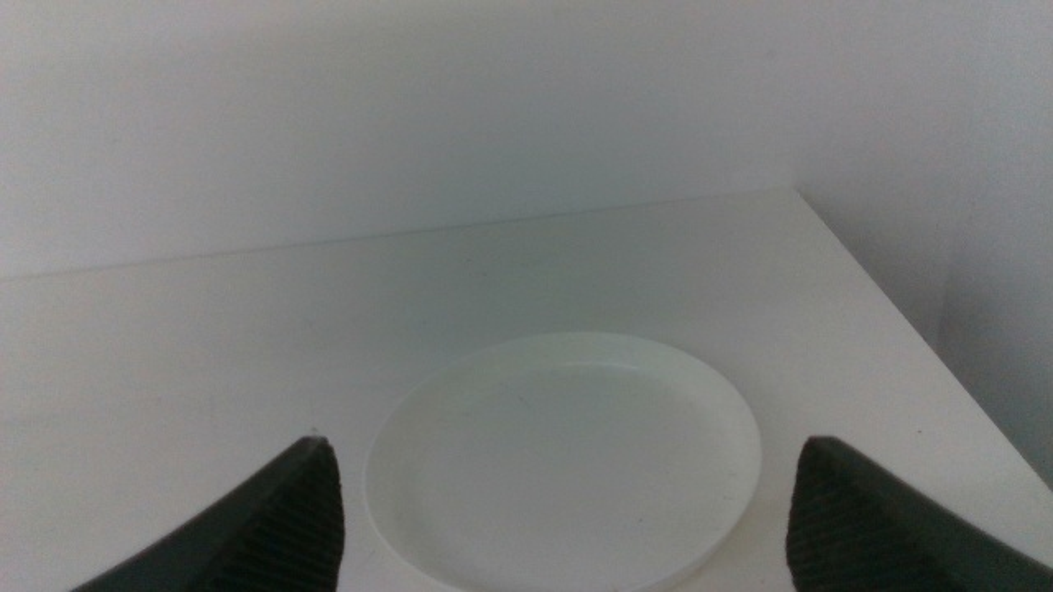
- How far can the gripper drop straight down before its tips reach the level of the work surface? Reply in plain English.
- To bring its tips level with the work surface, the hand must descend 16.5 centimeters.
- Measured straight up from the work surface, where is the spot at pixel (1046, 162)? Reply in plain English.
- The spot at pixel (1046, 162) is 4.5 centimeters above the work surface.
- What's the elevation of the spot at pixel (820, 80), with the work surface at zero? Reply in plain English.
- The spot at pixel (820, 80) is 9.1 centimeters above the work surface.
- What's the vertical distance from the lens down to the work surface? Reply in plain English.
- The camera is 24.9 centimeters above the work surface.
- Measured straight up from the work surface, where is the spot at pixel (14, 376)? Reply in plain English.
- Measured up from the work surface, the spot at pixel (14, 376) is at 0.0 centimeters.
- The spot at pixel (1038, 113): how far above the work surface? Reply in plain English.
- Measured up from the work surface, the spot at pixel (1038, 113) is at 7.4 centimeters.
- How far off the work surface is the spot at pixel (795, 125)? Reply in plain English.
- Relative to the work surface, the height of the spot at pixel (795, 125) is 5.6 centimeters.
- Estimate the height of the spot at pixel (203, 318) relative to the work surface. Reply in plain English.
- Measured up from the work surface, the spot at pixel (203, 318) is at 0.0 centimeters.
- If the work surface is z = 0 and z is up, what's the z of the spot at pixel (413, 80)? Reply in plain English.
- Relative to the work surface, the height of the spot at pixel (413, 80) is 12.9 centimeters.
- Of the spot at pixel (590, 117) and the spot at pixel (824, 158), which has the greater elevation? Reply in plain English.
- Of the spot at pixel (590, 117) and the spot at pixel (824, 158), the spot at pixel (590, 117) is higher.
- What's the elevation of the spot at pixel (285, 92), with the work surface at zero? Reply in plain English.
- Measured up from the work surface, the spot at pixel (285, 92) is at 13.0 centimeters.
